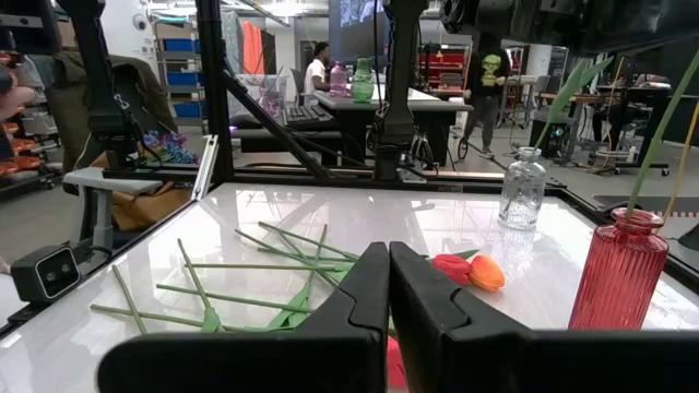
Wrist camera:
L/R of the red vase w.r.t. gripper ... Right.
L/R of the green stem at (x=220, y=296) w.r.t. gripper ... Left.
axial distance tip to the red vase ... 15.3 cm.
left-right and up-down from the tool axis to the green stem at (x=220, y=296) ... Left: 15.9 cm and down: 18.4 cm.
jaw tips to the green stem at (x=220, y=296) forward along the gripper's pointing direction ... 22.7 cm.
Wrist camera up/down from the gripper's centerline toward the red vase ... Down.
